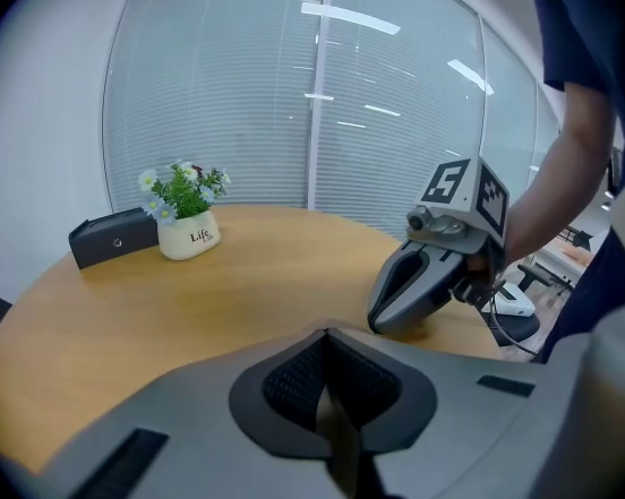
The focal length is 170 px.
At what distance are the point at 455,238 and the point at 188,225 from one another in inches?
15.61

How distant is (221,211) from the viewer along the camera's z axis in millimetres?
616

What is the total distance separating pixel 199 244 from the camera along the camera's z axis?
1.014ft

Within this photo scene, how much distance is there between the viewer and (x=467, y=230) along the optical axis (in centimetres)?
12.1

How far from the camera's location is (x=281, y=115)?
61.3 cm

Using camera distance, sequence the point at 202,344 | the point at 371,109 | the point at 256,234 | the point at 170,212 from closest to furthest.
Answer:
the point at 202,344 < the point at 170,212 < the point at 256,234 < the point at 371,109

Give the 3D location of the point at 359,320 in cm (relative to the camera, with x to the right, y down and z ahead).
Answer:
(5.8, 9.0, 20.1)

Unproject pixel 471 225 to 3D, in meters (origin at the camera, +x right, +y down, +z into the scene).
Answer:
(0.141, -0.021, 0.116)

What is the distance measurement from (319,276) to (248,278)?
0.116 m

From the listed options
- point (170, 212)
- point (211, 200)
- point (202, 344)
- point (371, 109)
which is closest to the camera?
point (202, 344)

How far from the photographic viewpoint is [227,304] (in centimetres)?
21.2

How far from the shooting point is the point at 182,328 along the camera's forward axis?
170mm

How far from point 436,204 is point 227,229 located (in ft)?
1.535

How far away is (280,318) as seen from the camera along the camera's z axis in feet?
0.662

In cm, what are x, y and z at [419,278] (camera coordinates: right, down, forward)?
(9.9, 2.8, 14.0)

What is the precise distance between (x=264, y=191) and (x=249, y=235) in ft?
1.378

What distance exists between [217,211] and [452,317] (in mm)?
748

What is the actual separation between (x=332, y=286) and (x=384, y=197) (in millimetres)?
741

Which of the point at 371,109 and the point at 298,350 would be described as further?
the point at 371,109

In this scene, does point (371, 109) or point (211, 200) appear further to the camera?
point (371, 109)

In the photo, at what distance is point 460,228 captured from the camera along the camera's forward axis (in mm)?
123

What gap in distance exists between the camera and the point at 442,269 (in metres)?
0.126
